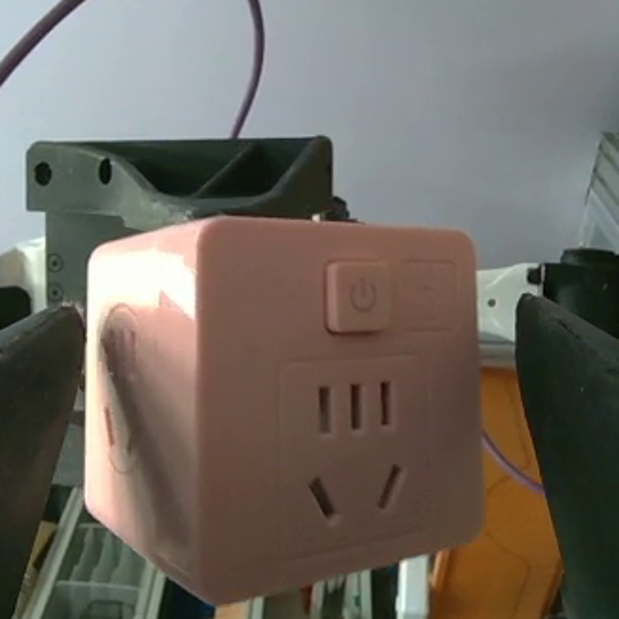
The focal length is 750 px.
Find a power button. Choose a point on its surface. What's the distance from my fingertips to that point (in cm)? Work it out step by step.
Where the fingertips would meet: pixel (297, 312), depth ≈ 14.9 cm
Power button: pixel (354, 284), depth ≈ 12.8 cm
Ahead = object depth - fingertip depth = 12.8 - 14.9 = -2.1 cm
Right of the fingertips ≈ 1.1 cm
Down from the fingertips ≈ -0.7 cm
Distance = √(ahead² + right² + down²) = √((-2.1)² + 1.1² + (-0.7)²) = 2.5 cm
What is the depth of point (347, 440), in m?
0.127
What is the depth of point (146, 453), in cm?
12.8
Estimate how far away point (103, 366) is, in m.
0.148
